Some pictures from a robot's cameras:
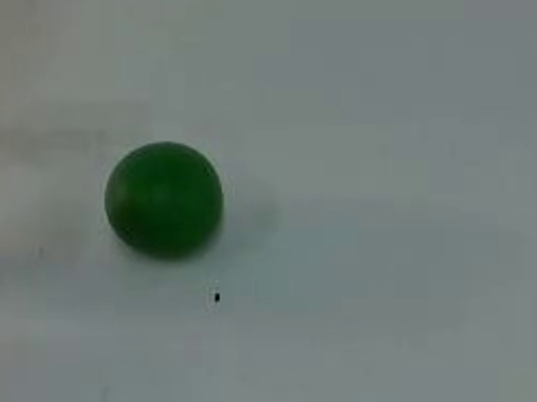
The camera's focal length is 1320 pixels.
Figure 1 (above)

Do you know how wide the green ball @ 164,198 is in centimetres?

Approx. 4.3 centimeters.

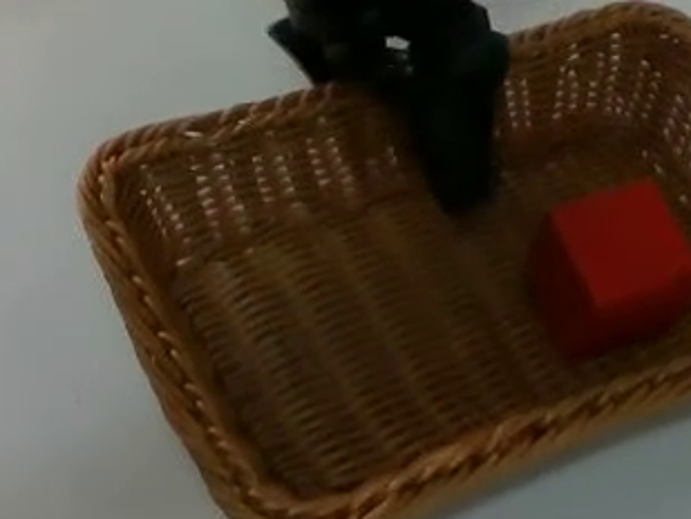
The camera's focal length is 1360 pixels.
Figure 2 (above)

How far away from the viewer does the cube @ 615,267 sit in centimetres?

Approx. 53.8 centimeters.

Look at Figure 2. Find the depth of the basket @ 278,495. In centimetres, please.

Approx. 47.2 centimeters.

